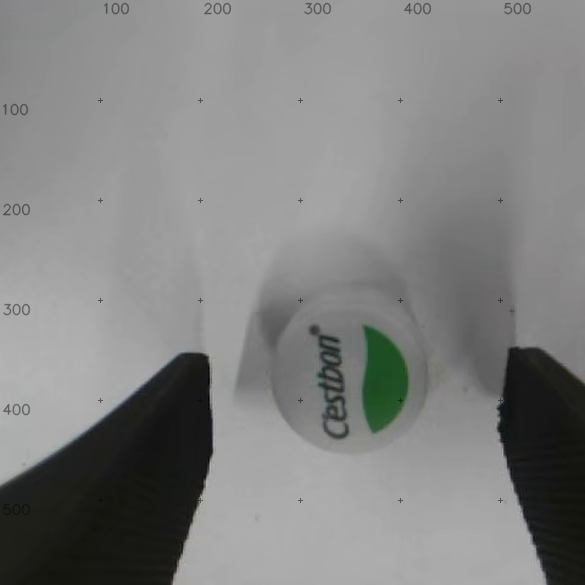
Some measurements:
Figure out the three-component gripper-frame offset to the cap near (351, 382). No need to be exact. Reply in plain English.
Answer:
Head 2 mm left, 10 mm up and 9 mm back.
